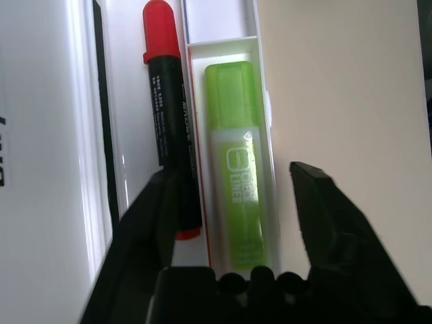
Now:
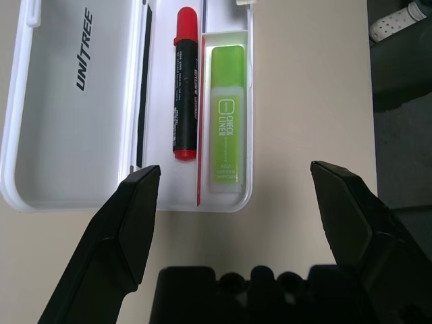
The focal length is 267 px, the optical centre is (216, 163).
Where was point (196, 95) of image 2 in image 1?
[189, 142]
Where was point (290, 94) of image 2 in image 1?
[321, 126]
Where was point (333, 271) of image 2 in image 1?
on the gripper
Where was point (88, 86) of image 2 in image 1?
[13, 175]
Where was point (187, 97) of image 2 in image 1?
[178, 148]
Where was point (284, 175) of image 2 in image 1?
hidden
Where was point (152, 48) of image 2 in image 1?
[111, 68]
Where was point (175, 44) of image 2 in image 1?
[145, 62]
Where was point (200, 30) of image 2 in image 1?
[182, 37]
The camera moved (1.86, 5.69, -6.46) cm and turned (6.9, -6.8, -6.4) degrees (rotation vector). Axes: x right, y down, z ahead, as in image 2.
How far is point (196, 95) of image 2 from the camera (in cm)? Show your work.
Match in image 1: (189, 142)
Lens distortion: small
With the camera's turn undone = (189, 142) rotated by (-6.9, 6.8, 6.4) degrees = (221, 173)
Shift in y = 173 - 95 = 78 px
Pixels from centre = 173 - 163 = 10 px
Depth = (focal length * move down - pixels from centre * move ahead) / shift = (267 * 5.69 - 10 * (-6.46)) / 78 = (1519.23 - (-64.6)) / 78 = 1583.83 / 78 = 20.3 cm
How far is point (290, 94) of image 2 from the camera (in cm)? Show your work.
Match in image 1: (321, 126)
Lens distortion: small
With the camera's turn undone = (321, 126) rotated by (-6.9, 6.8, 6.4) degrees = (361, 172)
Shift in y = 172 - 94 = 78 px
Pixels from centre = 172 - 163 = 9 px
Depth = (focal length * move down - pixels from centre * move ahead) / shift = (267 * 5.69 - 9 * (-6.46)) / 78 = (1519.23 - (-58.14)) / 78 = 1577.37 / 78 = 20.2 cm
